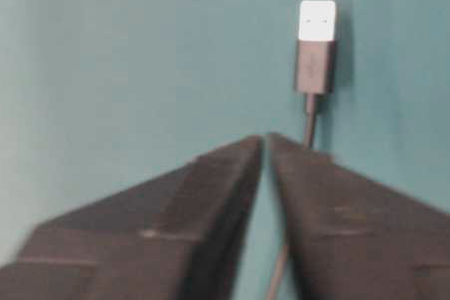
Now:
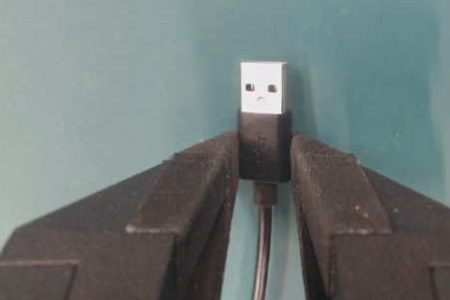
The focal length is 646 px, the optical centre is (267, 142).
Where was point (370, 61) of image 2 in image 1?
[401, 13]
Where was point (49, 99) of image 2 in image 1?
[155, 26]
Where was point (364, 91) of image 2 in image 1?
[395, 35]
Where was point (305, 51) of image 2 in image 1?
[354, 2]
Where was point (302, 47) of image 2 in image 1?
out of view
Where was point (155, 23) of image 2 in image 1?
out of view
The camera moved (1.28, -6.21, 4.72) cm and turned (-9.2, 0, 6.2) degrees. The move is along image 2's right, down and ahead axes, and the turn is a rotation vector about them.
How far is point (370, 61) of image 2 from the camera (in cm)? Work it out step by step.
Same point in image 1: (401, 13)
Lens distortion: small
Corrected for the turn = (401, 13) rotated by (9.2, 0, -6.2) degrees = (386, -114)
Shift in y = -114 - 61 = -175 px
Pixels from centre = -114 - 142 = -256 px
Depth = (focal length * move down - pixels from centre * move ahead) / shift = (646 * (-6.21) - (-256) * 4.72) / (-175) = (-4011.66 - (-1208.32)) / (-175) = -2803.34 / (-175) = 16.0 cm
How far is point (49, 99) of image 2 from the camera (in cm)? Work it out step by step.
Same point in image 1: (155, 26)
Lens distortion: small
Corrected for the turn = (155, 26) rotated by (9.2, 0, -6.2) degrees = (132, -71)
Shift in y = -71 - 99 = -170 px
Pixels from centre = -71 - 142 = -213 px
Depth = (focal length * move down - pixels from centre * move ahead) / shift = (646 * (-6.21) - (-213) * 4.72) / (-170) = (-4011.66 - (-1005.36)) / (-170) = -3006.3 / (-170) = 17.7 cm
